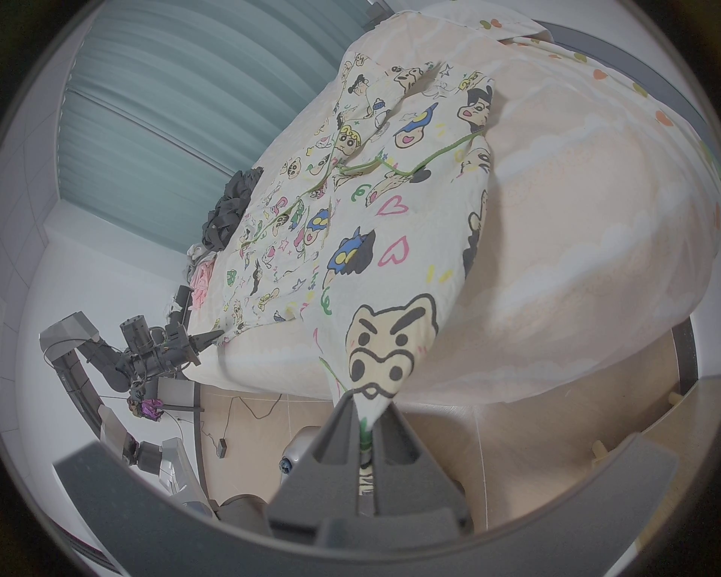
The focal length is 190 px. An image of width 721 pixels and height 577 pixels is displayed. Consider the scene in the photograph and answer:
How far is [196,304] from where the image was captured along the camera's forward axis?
2.538ft

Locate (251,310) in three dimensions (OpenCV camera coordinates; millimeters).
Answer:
(-178, 36, 293)

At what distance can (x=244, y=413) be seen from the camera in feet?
3.485

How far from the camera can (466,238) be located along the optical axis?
81 millimetres

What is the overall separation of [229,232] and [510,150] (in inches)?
34.01

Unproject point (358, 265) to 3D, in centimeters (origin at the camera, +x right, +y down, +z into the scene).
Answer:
(-0.1, -1.5, 12.2)

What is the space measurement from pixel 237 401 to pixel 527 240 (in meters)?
1.694

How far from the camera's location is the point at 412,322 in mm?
71

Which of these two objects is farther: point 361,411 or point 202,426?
point 202,426

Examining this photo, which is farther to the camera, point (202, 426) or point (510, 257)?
point (202, 426)

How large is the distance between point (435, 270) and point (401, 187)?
84mm

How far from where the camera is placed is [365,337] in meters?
0.083

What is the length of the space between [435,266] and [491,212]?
0.072 m

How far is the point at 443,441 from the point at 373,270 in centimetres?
55.1

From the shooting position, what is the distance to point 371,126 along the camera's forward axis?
221 mm

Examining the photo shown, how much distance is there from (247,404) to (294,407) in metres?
0.564

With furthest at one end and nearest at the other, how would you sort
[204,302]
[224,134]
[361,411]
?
[224,134] > [204,302] > [361,411]

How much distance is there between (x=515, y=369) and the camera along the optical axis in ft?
0.358

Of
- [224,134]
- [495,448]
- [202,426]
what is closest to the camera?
[495,448]

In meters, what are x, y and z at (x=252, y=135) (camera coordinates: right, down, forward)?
(-0.860, -1.223, 1.170)

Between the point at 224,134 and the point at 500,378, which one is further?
the point at 224,134

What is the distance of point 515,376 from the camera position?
11.3 cm

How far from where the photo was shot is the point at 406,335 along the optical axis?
0.070 meters
